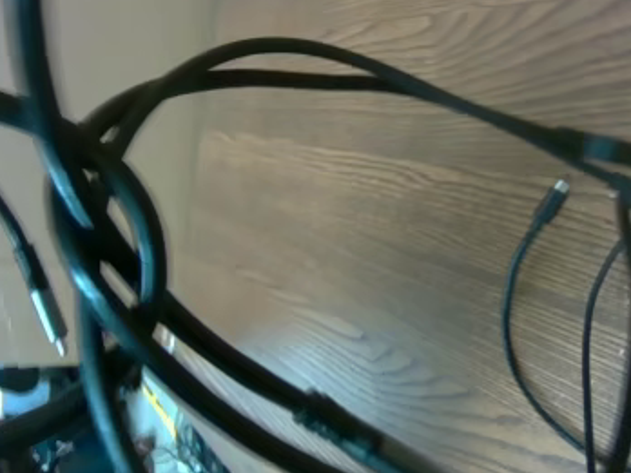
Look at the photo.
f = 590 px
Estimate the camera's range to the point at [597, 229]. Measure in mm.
359 mm, roughly.
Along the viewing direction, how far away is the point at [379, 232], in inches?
About 21 in.
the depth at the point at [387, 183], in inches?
Roughly 21 in.
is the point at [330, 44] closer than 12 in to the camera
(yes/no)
No.
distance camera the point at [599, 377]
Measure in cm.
Estimated at 35 cm.
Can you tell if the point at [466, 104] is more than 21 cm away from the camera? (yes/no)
Yes.
